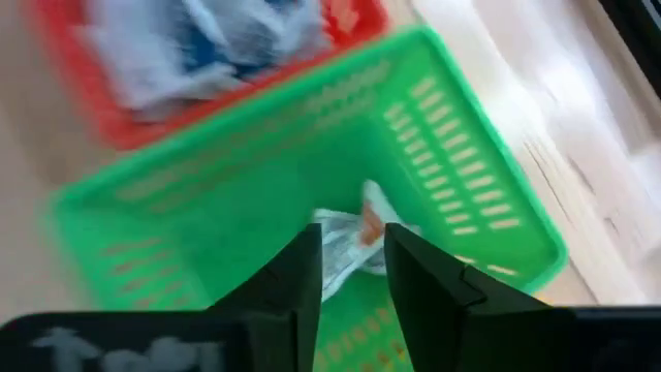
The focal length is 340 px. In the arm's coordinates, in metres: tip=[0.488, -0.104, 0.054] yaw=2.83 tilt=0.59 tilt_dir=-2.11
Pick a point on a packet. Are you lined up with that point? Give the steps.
Packet: at (351, 236)
Spot straight below the gripper: (335, 247)
Error right in the picture ~ 0.009 m
Error up in the picture ~ 0.005 m
Picture right, in the arm's axes = (cos(yaw), sin(yaw)) = (cos(2.83), sin(2.83)) = (-0.952, 0.307)
Picture up, in the arm's axes = (-sin(yaw), cos(yaw)) = (-0.307, -0.952)
Move = error right * picture right + error up * picture up = 0.009 * (-0.952, 0.307) + 0.005 * (-0.307, -0.952) = (-0.010, -0.002) m
Target = tip + move = (0.488, -0.104) + (-0.010, -0.002) = (0.478, -0.106) m
Distance to move = sqrt((-0.010)**2 + (-0.002)**2) = 0.010 m
Lined up (within 0.02 m)? 0.010 < 0.02, so yes
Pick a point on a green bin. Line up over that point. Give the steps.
Green bin: at (454, 165)
Spot straight below the gripper: (335, 247)
Error right in the picture ~ 0.054 m
Error up in the picture ~ 0.037 m
Picture right, in the arm's axes = (cos(yaw), sin(yaw)) = (cos(2.83), sin(2.83)) = (-0.952, 0.307)
Picture up, in the arm's axes = (-sin(yaw), cos(yaw)) = (-0.307, -0.952)
Move = error right * picture right + error up * picture up = 0.054 * (-0.952, 0.307) + 0.037 * (-0.307, -0.952) = (-0.063, -0.019) m
Target = tip + move = (0.488, -0.104) + (-0.063, -0.019) = (0.425, -0.123) m
Distance to move = sqrt((-0.063)**2 + (-0.019)**2) = 0.066 m
Lined up before the move (within 0.02 m)? 0.066 >= 0.02, so no
